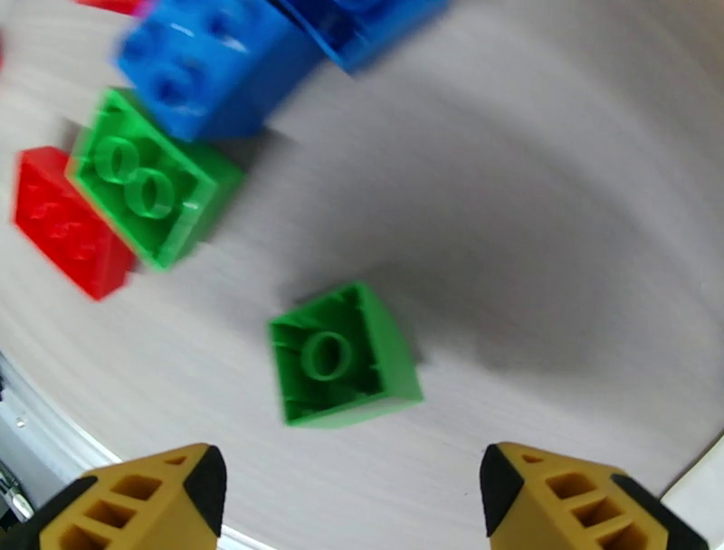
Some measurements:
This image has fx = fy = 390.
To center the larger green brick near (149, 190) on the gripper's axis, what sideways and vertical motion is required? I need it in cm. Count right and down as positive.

-5.9, -6.5

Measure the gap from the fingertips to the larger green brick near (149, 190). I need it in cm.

9.3

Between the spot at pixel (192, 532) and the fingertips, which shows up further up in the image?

the fingertips

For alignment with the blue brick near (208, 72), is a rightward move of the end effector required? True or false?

false

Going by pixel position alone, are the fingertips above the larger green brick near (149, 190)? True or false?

false

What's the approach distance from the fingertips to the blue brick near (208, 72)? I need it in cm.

1.2

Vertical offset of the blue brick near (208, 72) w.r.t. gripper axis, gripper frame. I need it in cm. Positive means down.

-9.2

